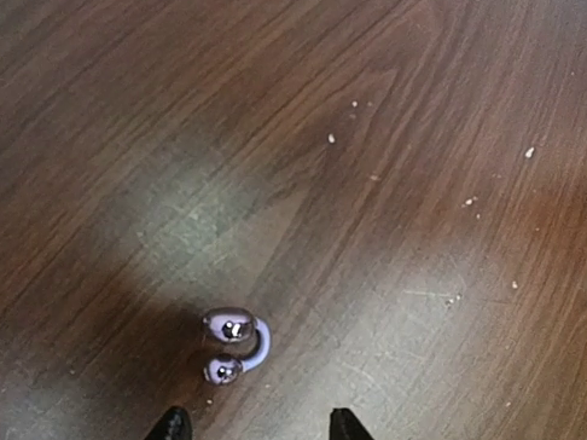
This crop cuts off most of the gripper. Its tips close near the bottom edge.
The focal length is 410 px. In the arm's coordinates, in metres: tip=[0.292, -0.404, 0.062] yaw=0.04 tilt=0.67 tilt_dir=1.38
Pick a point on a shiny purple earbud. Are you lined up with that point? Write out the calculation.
Shiny purple earbud: at (227, 324)
Where the gripper would land if it went straight down: (234, 388)
Offset right in the image: about -0.003 m
Offset up in the image: about 0.025 m
Image right, in the arm's axes = (cos(yaw), sin(yaw)) = (cos(0.04), sin(0.04)) = (0.999, 0.040)
Image up, in the arm's axes = (-sin(yaw), cos(yaw)) = (-0.040, 0.999)
Move = offset right * image right + offset up * image up = -0.003 * (0.999, 0.040) + 0.025 * (-0.040, 0.999) = (-0.004, 0.025) m
Target = tip + move = (0.292, -0.404) + (-0.004, 0.025) = (0.288, -0.379) m
Distance to move = sqrt((-0.004)^2 + 0.025^2) = 0.025 m
Lined up (within 0.02 m)? 0.025 >= 0.02, so no
